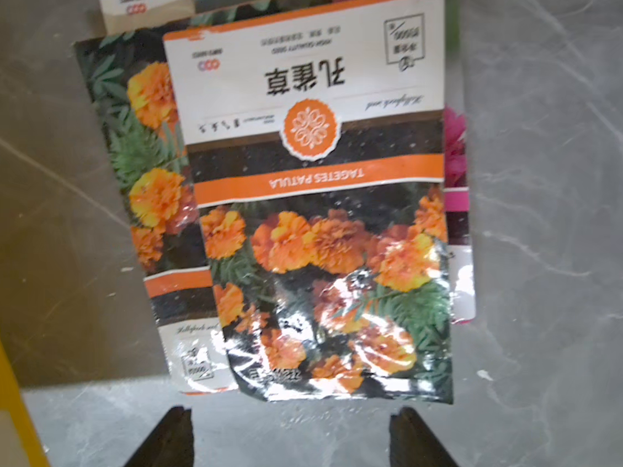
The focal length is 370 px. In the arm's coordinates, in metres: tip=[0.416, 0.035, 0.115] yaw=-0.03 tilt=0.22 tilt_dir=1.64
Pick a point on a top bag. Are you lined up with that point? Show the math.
Top bag: pixel (323, 202)
Where the gripper would land: (289, 278)
Error right in the image ≈ 0.016 m
Error up in the image ≈ 0.034 m
Image right, in the arm's axes = (cos(yaw), sin(yaw)) = (cos(-0.03), sin(-0.03)) = (1.000, -0.030)
Image up, in the arm's axes = (-sin(yaw), cos(yaw)) = (0.030, 1.000)
Move = error right · image right + error up · image up = 0.016 · (1.000, -0.030) + 0.034 · (0.030, 1.000) = (0.017, 0.034) m
Goal = tip + move = (0.416, 0.035) + (0.017, 0.034) = (0.433, 0.069) m
Distance to move = √(0.017² + 0.034²) = 0.038 m
Lined up (within 0.02 m)? 0.038 ≥ 0.02, so no
